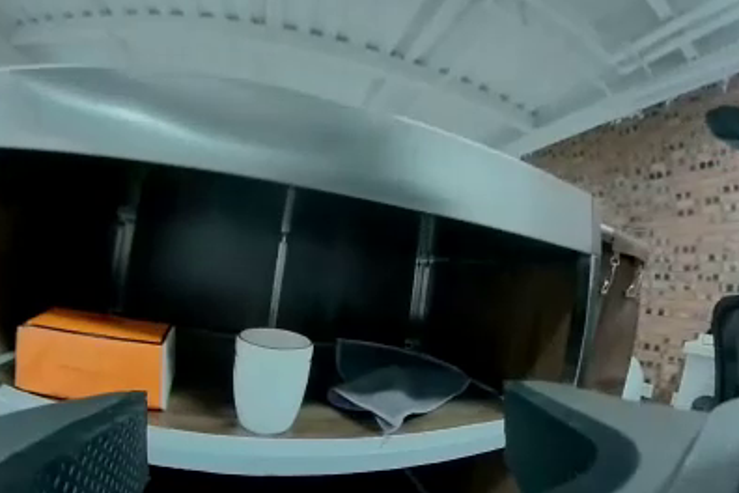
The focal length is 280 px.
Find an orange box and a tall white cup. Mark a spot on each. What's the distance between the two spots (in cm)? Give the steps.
Orange box: pixel (94, 353), depth ≈ 21.8 cm
Tall white cup: pixel (273, 378), depth ≈ 24.3 cm
Offset in the image plane ≈ 18.0 cm
Depth offset = 24.3 − 21.8 = 2.5 cm
Distance = √(offset in the image plane² + depth offset²) = √(18.0² + 2.5²) = 18.2 cm
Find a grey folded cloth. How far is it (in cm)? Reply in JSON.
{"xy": [398, 383], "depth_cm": 37.1}
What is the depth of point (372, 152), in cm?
22.3
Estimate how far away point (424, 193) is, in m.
0.23
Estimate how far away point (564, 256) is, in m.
0.33
